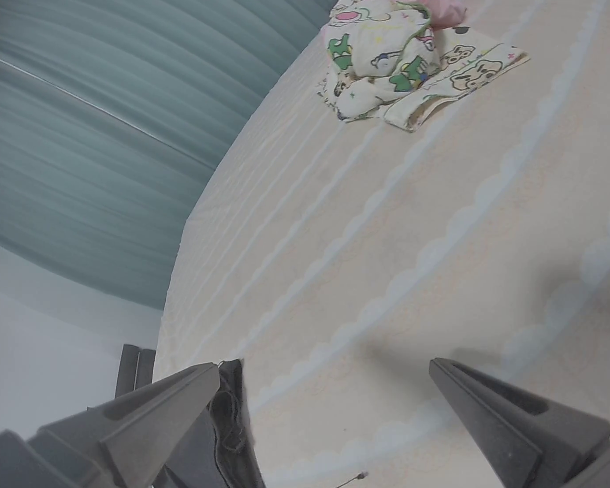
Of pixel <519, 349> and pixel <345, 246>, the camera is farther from pixel <345, 246>.
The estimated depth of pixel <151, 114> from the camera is 47.4 in.
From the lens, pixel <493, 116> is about 5.0 in away.
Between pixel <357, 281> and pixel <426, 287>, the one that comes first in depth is pixel <426, 287>.
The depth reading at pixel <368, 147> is 9.0 in.
